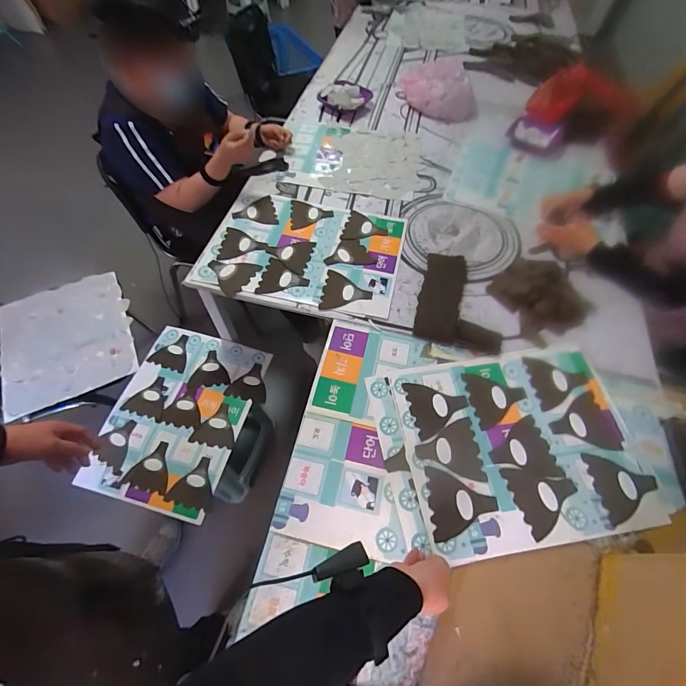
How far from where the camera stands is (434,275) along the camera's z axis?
95.0cm

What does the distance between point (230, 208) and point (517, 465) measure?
41.97 inches

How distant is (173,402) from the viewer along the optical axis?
1.035 m

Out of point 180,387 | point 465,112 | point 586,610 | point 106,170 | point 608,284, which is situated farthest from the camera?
point 465,112

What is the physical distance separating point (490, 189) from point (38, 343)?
1.557m

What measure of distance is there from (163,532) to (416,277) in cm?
114.9

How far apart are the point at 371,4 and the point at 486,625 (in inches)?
113.84

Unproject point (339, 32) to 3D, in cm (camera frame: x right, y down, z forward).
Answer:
(-2.1, -188.2, 217.3)

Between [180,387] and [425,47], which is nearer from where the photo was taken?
[180,387]

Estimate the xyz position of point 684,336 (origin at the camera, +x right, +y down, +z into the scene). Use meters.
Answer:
(0.982, -0.019, 1.031)

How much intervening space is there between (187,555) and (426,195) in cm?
138.6

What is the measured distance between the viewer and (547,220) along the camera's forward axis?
1.061 meters

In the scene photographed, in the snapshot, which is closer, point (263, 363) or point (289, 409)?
point (263, 363)

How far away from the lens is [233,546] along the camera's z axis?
1.168m

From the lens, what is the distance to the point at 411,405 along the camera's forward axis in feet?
2.473

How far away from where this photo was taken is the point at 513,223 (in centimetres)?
108.5

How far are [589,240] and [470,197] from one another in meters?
0.363

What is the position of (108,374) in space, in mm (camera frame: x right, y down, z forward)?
(-727, 97, 1101)

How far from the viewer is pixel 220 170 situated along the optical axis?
42.53 inches

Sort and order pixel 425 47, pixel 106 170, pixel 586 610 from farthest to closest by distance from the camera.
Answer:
pixel 425 47 > pixel 106 170 > pixel 586 610

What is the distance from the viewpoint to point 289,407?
5.024 feet

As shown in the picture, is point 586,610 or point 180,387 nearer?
point 586,610

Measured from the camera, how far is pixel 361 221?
1066 mm
